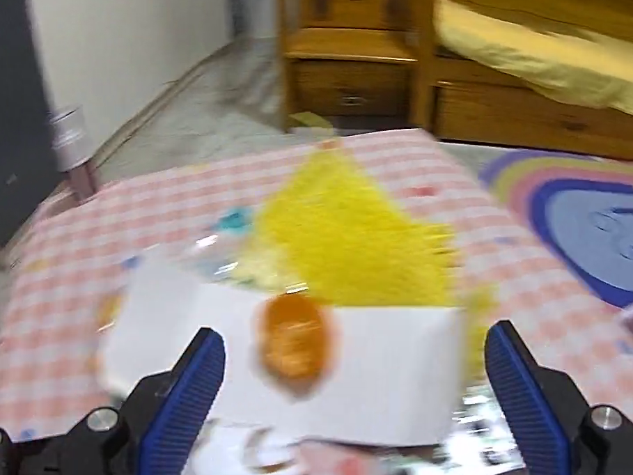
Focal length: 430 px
- Turn the picture upside down. Is the orange peel now to the left or right of the shiny foil packet at pixel (453, 446)? Answer in JSON.
- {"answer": "right"}
- Going sideways from the right border of the picture to the orange peel, would the path cross the shiny foil packet at pixel (453, 446)'s horizontal position? Answer in JSON.
- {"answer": "yes"}
